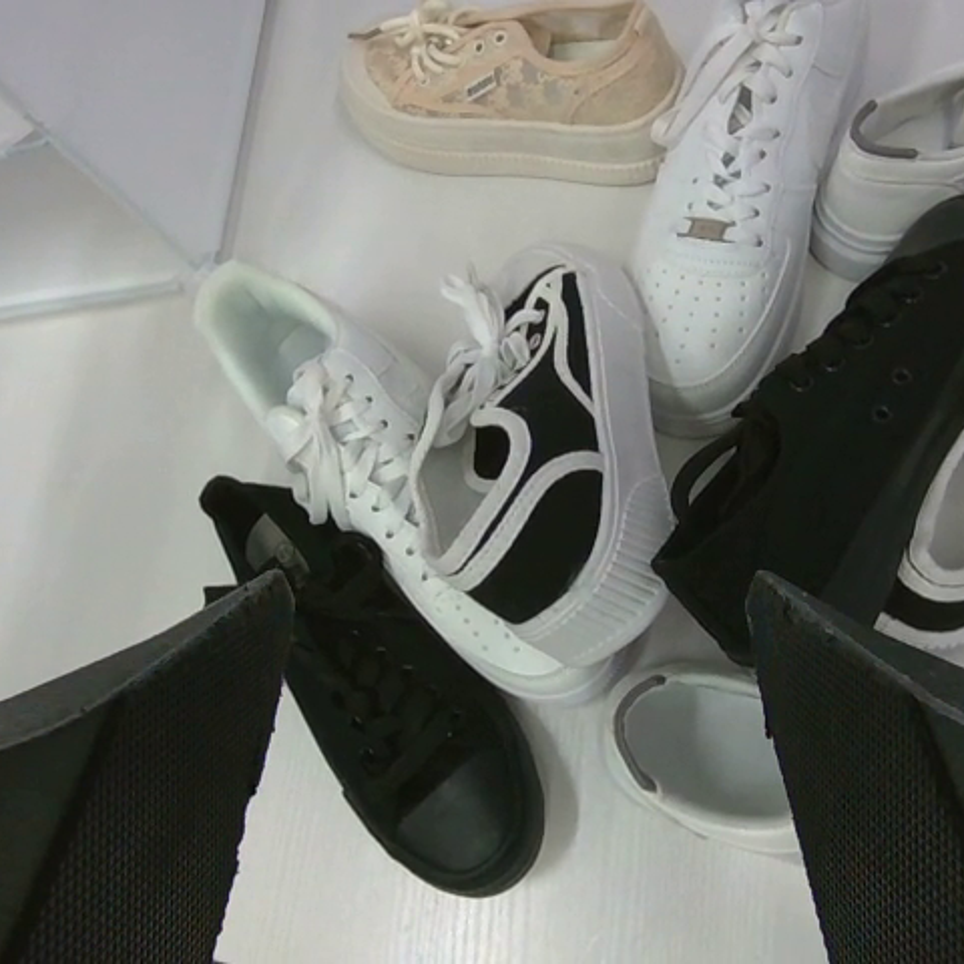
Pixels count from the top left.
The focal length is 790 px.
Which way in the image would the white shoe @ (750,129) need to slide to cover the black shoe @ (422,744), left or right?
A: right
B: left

B: left

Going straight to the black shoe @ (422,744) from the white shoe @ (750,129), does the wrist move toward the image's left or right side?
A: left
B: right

A: left

